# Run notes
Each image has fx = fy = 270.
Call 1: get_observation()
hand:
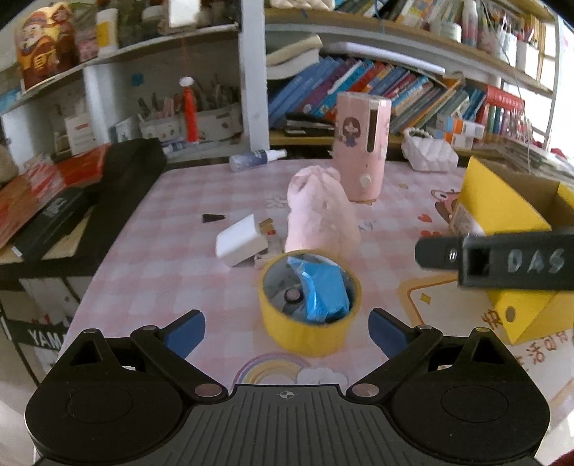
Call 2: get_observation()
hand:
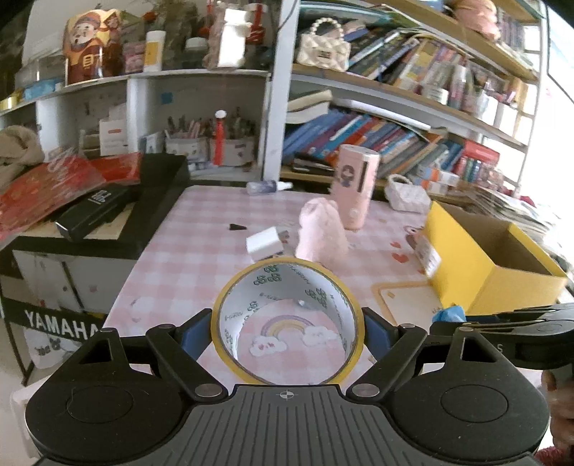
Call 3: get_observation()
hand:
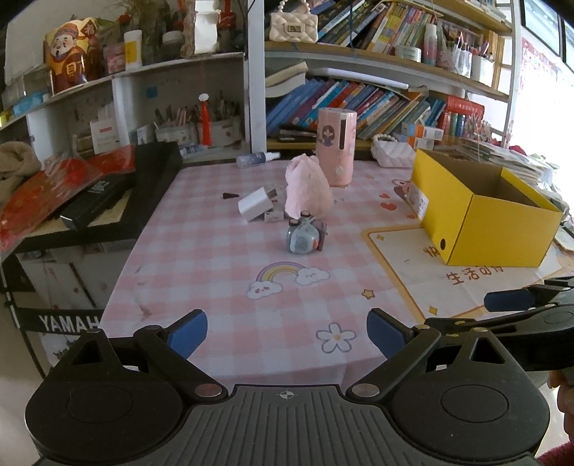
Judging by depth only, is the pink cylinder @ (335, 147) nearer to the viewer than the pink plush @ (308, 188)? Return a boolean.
False
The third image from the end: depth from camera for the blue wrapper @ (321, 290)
Around 19.0 centimetres.
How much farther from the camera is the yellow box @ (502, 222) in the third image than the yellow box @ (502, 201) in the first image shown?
6.6 centimetres.
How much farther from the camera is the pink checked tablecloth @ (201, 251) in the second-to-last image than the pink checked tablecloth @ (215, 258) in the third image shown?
5.9 centimetres.
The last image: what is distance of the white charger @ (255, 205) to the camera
Around 42.5 centimetres.
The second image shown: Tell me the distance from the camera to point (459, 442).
Around 3.6 centimetres.
